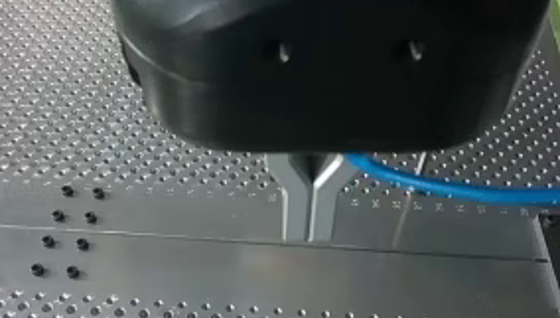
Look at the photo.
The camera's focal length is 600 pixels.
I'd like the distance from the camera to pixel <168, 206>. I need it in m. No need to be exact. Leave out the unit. 0.57
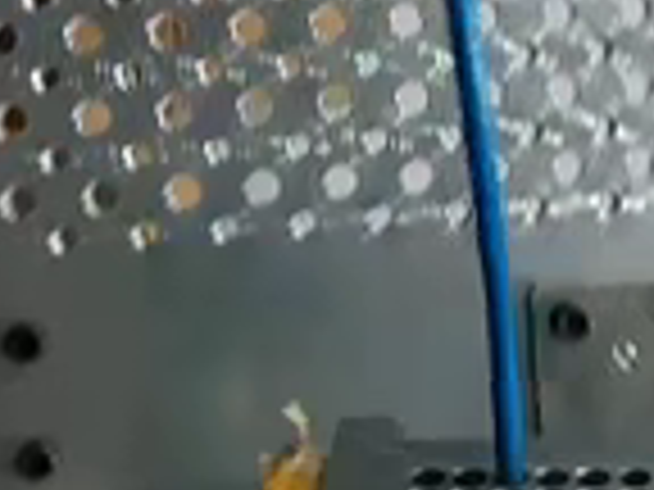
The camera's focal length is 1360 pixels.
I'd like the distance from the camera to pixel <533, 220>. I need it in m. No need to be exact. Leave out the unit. 0.36
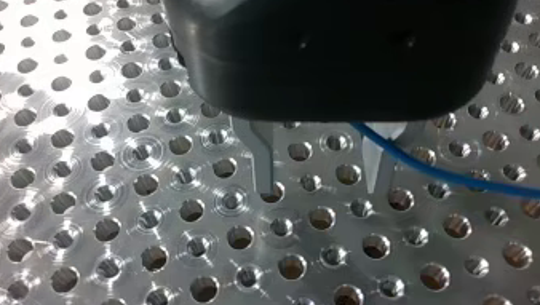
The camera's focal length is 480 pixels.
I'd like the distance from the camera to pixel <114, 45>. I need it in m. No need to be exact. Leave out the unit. 0.22
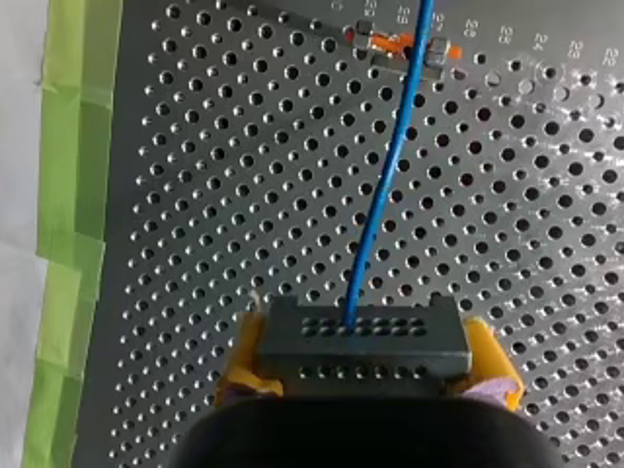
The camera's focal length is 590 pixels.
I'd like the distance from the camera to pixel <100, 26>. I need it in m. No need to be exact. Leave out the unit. 0.39
